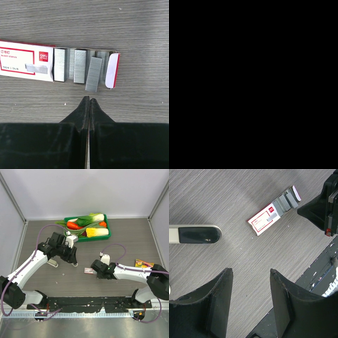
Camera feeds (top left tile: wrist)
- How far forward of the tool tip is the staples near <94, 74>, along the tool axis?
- 2.0 centimeters
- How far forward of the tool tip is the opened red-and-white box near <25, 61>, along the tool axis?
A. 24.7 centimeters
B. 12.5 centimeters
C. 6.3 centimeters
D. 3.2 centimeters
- D
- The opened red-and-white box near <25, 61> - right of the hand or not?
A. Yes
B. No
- B
